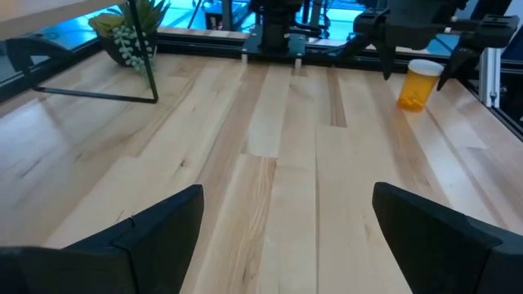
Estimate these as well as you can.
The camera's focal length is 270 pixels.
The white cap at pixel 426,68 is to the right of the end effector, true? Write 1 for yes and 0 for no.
1
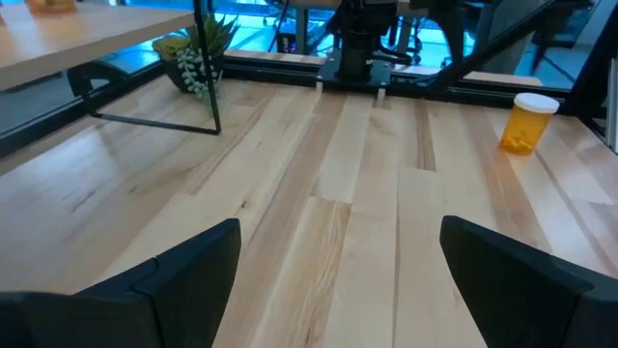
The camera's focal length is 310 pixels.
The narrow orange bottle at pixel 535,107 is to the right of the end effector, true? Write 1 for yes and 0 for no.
1
